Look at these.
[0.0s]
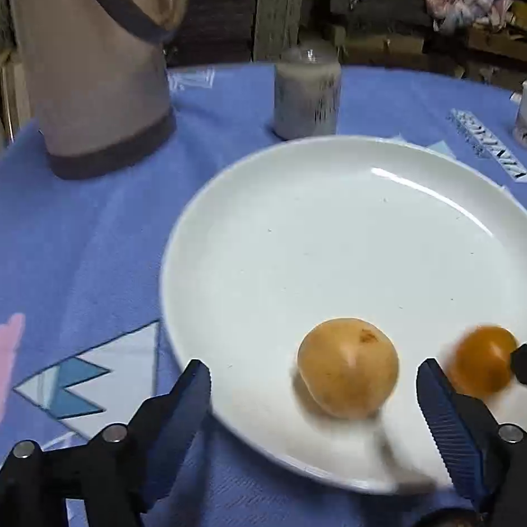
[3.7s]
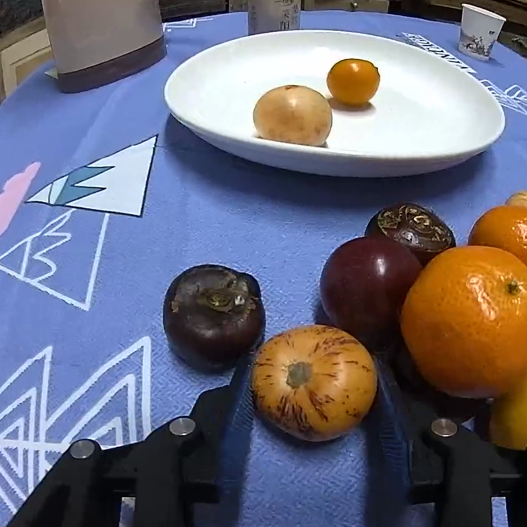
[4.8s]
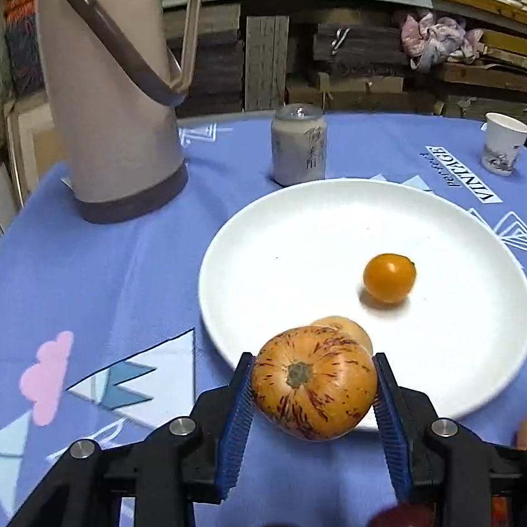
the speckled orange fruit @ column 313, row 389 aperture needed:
3.8 centimeters
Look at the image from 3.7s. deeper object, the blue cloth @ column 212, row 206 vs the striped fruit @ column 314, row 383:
the blue cloth
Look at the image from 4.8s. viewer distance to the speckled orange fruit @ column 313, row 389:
9.4 centimeters
